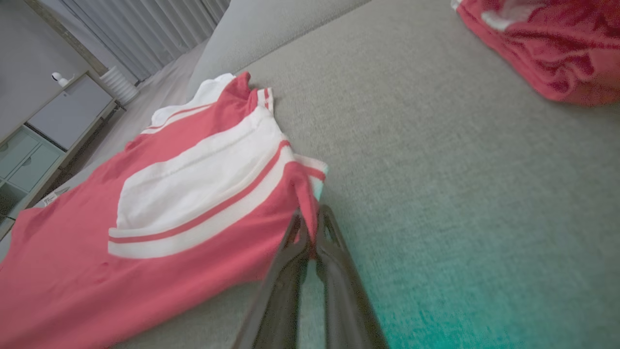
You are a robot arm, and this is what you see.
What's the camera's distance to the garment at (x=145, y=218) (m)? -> 0.165
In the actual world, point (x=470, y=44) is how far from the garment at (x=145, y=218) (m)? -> 0.254
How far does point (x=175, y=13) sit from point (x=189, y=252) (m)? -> 3.821
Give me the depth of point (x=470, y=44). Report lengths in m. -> 0.158
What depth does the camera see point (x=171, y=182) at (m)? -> 0.178
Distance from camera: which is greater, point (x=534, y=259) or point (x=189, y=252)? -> point (x=189, y=252)
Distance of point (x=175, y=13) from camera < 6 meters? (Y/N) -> Y
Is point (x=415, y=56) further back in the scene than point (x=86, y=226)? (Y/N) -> N
